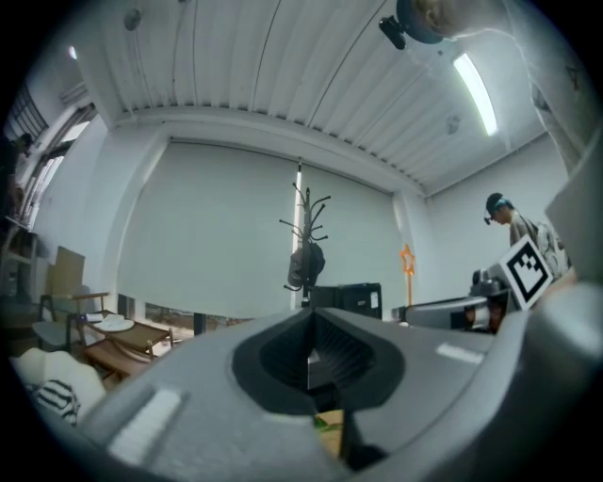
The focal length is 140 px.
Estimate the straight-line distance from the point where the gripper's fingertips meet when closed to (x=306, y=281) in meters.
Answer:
0.715

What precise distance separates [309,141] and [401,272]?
218.5 centimetres

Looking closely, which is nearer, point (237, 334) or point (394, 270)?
point (237, 334)

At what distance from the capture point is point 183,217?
1.023 m

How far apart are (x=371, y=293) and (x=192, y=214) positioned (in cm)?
157.8

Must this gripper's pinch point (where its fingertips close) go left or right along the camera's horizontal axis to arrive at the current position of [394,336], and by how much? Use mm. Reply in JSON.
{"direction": "right", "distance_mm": 40}

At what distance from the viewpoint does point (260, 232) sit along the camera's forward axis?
1266mm

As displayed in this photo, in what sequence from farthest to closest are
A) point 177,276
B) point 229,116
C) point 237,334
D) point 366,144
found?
point 366,144
point 229,116
point 177,276
point 237,334

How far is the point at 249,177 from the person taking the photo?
136.4 cm

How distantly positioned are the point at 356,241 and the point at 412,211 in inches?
53.01

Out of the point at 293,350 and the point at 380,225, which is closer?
the point at 293,350

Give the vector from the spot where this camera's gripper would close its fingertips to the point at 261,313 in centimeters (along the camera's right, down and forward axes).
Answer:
(-39.1, 59.1, 97.3)

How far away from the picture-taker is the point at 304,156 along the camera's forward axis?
65.55 inches

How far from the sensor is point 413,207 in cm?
210.5

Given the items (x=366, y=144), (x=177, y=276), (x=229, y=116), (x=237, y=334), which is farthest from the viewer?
(x=366, y=144)

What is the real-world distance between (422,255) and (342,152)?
1951mm

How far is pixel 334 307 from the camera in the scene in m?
0.754

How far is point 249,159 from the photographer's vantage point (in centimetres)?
142.0

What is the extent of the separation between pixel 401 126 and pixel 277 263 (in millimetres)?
2211

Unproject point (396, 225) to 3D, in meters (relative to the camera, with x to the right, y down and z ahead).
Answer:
(1.437, -0.188, 2.055)

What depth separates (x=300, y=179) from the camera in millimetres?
1588

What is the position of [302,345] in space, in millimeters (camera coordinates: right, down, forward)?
(-3, 77, 85)

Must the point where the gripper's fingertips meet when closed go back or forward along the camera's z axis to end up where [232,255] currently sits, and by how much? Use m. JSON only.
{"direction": "forward", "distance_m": 1.010}

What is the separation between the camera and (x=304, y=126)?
1.479m

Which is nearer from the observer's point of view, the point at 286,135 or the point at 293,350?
the point at 293,350

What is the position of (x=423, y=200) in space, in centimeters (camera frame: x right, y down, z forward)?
(243.4, -77.6, 241.3)

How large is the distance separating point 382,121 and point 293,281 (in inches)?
79.73
